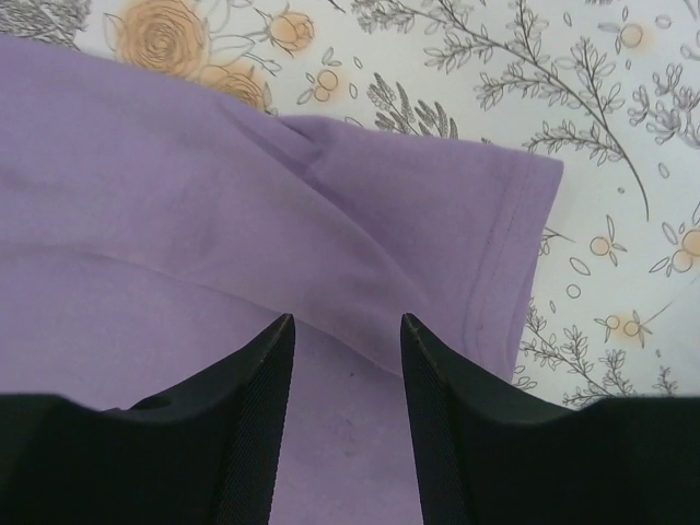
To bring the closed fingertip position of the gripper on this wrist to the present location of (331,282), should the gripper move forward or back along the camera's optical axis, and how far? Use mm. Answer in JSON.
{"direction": "forward", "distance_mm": 36}

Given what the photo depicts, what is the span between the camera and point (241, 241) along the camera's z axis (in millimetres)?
186

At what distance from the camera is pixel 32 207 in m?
0.190

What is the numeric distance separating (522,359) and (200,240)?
0.503ft

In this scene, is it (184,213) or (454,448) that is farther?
(184,213)

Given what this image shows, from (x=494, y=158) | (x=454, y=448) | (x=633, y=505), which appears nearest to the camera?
(x=633, y=505)

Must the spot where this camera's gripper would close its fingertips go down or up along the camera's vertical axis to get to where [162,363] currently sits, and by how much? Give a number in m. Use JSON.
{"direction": "down", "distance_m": 0.025}

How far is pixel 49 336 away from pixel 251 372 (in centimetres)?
16.0

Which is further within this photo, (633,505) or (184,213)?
(184,213)

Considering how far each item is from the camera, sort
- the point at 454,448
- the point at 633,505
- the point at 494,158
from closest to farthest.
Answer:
1. the point at 633,505
2. the point at 454,448
3. the point at 494,158

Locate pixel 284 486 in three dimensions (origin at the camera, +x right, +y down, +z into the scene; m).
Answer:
(-0.031, 0.103, 0.201)

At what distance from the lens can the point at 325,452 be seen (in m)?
0.199

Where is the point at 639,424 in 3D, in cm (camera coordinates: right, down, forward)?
(2.2, 1.2, 3.2)

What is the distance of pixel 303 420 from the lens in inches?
7.79

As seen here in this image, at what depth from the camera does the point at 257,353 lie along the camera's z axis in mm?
104

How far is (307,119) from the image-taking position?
18.0 centimetres

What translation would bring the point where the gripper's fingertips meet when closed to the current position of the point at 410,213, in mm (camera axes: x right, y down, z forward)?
(27, -42, 34)

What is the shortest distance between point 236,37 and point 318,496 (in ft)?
0.693

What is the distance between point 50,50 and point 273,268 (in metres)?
0.133

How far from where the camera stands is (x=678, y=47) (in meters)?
0.180

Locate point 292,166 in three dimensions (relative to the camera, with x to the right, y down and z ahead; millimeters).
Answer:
(-24, -42, 180)

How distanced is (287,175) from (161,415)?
130 millimetres

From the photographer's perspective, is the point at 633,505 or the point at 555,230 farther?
the point at 555,230

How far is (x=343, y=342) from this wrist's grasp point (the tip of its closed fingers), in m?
0.047

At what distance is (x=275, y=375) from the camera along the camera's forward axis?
0.107 meters

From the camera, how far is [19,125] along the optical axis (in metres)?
0.184

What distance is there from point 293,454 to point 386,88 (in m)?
0.171
